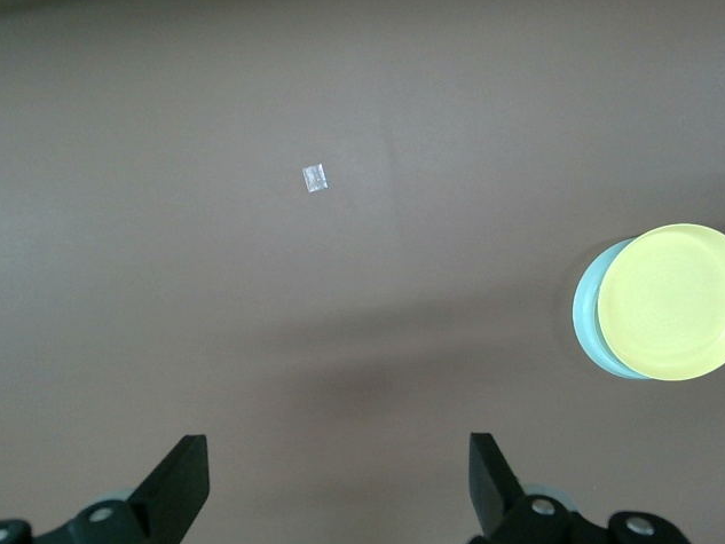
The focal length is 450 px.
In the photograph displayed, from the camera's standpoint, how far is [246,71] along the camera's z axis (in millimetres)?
519

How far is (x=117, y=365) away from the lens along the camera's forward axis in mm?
573

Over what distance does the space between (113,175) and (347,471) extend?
1.561 feet

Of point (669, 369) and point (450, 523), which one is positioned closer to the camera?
point (669, 369)

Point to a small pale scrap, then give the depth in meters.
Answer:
[314,178], 0.533 meters

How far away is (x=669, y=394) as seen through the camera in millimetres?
556

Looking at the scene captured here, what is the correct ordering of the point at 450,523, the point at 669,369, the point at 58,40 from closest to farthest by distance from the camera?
the point at 669,369 → the point at 58,40 → the point at 450,523

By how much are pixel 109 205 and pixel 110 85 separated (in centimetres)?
14.2

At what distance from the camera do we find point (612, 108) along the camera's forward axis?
1.676ft

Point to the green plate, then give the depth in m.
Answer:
(670, 302), 0.483 m

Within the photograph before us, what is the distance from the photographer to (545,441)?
22.35 inches

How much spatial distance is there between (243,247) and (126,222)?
0.486 ft

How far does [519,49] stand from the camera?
0.506 metres

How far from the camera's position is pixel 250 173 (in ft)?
1.754

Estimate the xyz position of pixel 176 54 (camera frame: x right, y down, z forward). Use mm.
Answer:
(-217, -254, 519)

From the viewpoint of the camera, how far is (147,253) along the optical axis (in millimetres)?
552

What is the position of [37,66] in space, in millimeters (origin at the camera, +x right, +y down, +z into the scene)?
(-384, -242, 526)

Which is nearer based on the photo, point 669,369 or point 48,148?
point 669,369

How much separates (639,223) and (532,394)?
0.809ft
